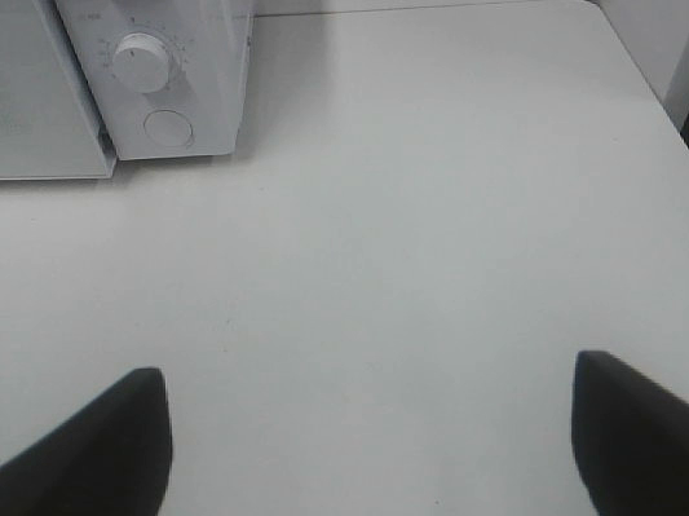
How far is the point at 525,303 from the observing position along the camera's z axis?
43.3 cm

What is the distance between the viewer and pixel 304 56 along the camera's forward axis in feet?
2.081

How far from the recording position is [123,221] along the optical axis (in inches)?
19.57

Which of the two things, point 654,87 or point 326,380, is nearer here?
point 326,380

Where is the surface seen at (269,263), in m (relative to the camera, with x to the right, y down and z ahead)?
(-0.054, 0.004, 0.465)

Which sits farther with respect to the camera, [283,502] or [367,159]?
[367,159]

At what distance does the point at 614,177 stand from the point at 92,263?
402mm

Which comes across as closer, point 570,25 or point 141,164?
point 141,164

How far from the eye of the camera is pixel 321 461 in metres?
0.369

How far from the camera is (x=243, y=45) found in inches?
22.23

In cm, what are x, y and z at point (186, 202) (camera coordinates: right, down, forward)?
(-12.3, -4.4, 50.9)

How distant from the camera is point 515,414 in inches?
15.04

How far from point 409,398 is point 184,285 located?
176mm

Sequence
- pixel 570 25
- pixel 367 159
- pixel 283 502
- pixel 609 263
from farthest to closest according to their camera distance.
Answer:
pixel 570 25
pixel 367 159
pixel 609 263
pixel 283 502

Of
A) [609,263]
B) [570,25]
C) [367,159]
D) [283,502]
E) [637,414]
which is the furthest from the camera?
[570,25]

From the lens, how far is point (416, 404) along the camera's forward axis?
38.9cm

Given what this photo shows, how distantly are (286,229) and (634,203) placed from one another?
0.870ft

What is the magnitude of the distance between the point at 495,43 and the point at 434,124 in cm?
14.5

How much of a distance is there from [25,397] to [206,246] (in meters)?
0.150

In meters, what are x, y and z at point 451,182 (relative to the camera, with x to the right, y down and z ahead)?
(0.086, -0.060, 0.511)

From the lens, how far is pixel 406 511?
349 millimetres

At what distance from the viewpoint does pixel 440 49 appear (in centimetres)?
63.5

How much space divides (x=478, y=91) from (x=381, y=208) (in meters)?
0.177
